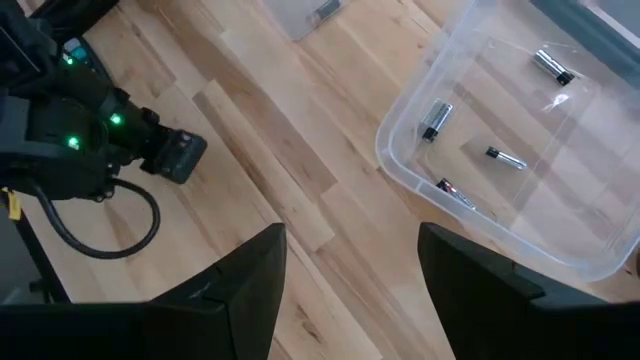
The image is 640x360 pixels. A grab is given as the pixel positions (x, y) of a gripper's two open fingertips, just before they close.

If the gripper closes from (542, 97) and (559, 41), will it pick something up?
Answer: No

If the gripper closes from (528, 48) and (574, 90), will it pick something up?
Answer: Yes

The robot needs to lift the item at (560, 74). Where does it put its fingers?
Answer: [[539, 78], [563, 60]]

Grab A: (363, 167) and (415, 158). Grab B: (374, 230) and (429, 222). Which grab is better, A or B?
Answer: A

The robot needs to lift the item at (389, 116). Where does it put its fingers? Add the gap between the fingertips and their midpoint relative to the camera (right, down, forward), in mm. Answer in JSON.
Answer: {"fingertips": [[363, 155], [416, 146]], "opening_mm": 45, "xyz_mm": [56, -27, 281]}

